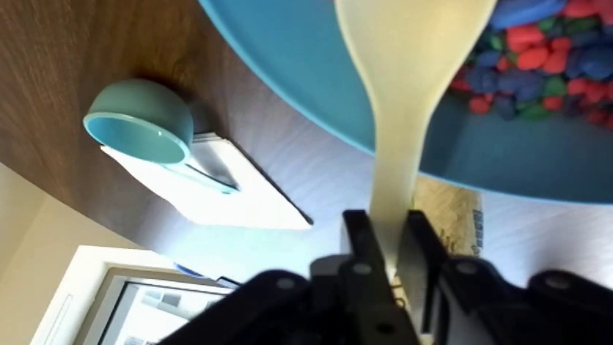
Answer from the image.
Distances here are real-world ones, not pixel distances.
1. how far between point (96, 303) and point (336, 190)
1.456 m.
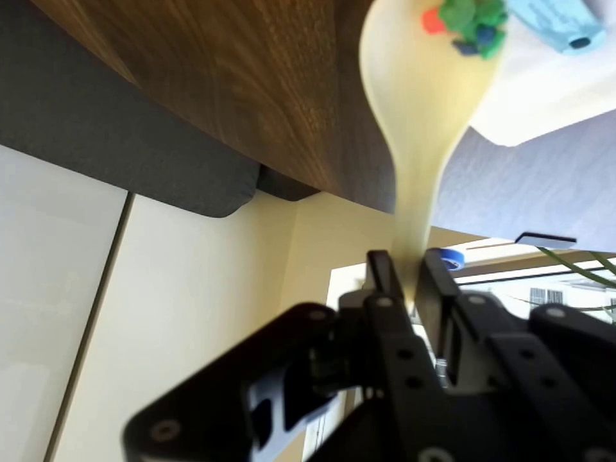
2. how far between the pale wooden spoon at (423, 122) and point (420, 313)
0.065 m.
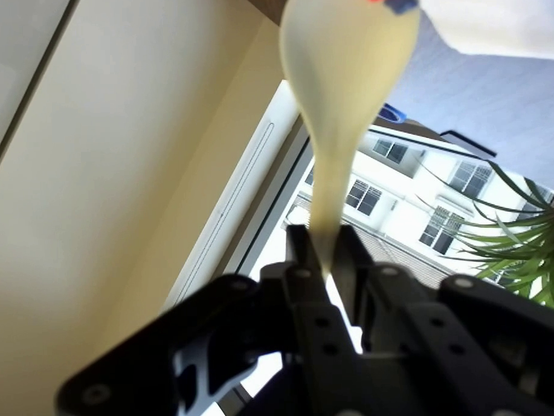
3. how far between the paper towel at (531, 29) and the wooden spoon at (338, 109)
0.147 m.
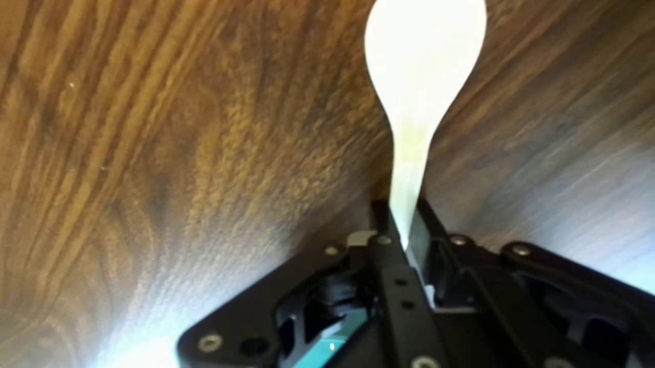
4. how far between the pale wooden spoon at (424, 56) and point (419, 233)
0.067 m.
